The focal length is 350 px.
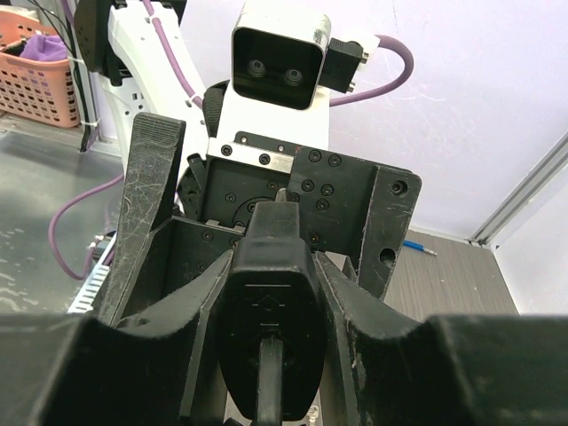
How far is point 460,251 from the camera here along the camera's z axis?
2.598 ft

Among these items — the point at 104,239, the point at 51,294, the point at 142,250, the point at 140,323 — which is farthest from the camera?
the point at 104,239

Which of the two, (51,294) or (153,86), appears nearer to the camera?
(153,86)

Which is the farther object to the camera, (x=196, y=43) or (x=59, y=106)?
(x=59, y=106)

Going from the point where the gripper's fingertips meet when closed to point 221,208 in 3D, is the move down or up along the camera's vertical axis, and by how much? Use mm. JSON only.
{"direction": "up", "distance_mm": 23}

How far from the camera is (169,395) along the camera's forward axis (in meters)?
0.062

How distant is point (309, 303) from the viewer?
0.088 m

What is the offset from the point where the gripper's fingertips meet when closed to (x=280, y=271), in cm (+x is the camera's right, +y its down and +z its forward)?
(0.3, -0.4, -6.3)

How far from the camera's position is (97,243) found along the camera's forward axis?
624 millimetres

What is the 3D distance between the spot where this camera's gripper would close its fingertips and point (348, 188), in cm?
4.7

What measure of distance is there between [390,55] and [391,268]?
1.983 ft

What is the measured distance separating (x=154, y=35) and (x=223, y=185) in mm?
225

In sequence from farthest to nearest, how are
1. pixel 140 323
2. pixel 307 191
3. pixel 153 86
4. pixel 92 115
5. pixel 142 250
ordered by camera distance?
1. pixel 92 115
2. pixel 153 86
3. pixel 307 191
4. pixel 142 250
5. pixel 140 323

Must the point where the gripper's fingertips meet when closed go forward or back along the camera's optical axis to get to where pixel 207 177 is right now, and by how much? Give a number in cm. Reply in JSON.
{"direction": "forward", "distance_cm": 3.0}

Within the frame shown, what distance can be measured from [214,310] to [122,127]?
0.408m

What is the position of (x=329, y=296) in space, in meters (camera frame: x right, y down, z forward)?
(0.014, 0.022, 0.096)

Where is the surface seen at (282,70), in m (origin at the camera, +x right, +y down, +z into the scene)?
(0.002, -0.065, 0.155)

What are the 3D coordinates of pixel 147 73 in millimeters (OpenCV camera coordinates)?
(-120, -132, 317)

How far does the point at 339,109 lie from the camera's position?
28.26 inches

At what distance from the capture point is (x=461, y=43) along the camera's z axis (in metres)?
0.604

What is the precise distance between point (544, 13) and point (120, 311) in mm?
747

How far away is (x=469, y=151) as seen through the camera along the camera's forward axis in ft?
2.469

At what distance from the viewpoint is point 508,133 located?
2.335 ft

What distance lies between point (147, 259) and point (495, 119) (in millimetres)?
768

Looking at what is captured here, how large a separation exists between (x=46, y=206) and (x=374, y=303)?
2.433ft

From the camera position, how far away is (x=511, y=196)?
0.820 metres

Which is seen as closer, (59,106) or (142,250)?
(142,250)
